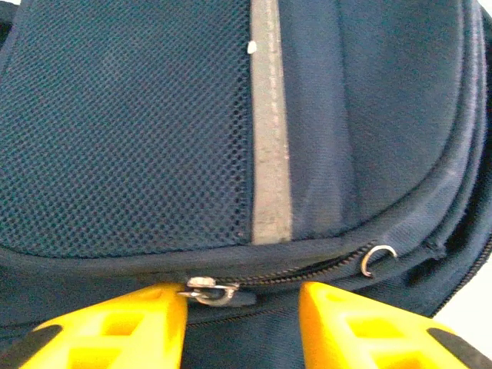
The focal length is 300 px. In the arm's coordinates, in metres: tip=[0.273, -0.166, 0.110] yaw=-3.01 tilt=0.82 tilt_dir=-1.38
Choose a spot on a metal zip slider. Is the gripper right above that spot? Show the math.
Metal zip slider: pixel (208, 292)
Where the gripper would land: (243, 297)
Gap right in the picture: about -0.010 m
Gap up in the picture: about 0.001 m
Picture right, in the arm's axes = (cos(yaw), sin(yaw)) = (cos(-3.01), sin(-3.01)) = (-0.991, -0.131)
Picture up, in the arm's axes = (-sin(yaw), cos(yaw)) = (0.131, -0.991)
Move = gap right * picture right + gap up * picture up = -0.010 * (-0.991, -0.131) + 0.001 * (0.131, -0.991) = (0.010, 0.000) m
New position = tip + move = (0.273, -0.166) + (0.010, 0.000) = (0.283, -0.166) m
Distance to move = sqrt(0.010^2 + 0.000^2) = 0.010 m
Lined up (within 0.02 m)? 0.010 < 0.02, so yes
